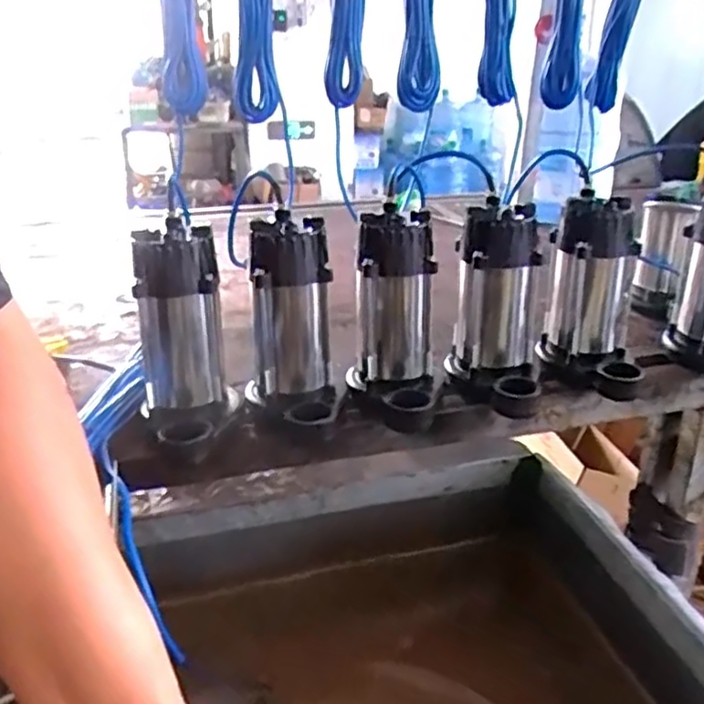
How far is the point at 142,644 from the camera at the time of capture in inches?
14.67

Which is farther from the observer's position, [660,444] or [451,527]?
[660,444]

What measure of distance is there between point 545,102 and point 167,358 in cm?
86.4

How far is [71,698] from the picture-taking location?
0.359 metres

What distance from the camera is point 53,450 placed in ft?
1.202

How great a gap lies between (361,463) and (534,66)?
89.9cm

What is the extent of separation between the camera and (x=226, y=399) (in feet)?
2.735

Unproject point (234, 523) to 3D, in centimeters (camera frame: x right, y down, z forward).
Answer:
(-11.6, 16.7, 70.8)

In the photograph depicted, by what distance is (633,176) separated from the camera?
2095 mm

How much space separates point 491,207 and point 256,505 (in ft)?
1.417

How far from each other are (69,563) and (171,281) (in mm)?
441

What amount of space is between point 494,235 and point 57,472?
22.94 inches

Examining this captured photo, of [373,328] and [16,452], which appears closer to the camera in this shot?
[16,452]

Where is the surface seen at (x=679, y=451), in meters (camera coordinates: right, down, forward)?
(0.474, 0.142, 1.030)

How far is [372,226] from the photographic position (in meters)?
0.817

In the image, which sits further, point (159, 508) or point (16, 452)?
point (159, 508)

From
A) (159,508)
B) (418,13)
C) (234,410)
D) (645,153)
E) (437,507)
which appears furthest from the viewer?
(645,153)

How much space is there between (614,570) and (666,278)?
57.4cm

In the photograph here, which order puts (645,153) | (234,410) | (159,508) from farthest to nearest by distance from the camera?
(645,153)
(234,410)
(159,508)

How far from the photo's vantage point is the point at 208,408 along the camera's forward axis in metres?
0.806

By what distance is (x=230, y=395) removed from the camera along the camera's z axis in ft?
2.801

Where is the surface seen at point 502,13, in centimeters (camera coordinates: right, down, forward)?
(21.8, -48.9, 97.6)

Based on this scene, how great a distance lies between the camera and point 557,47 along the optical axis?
1107 mm
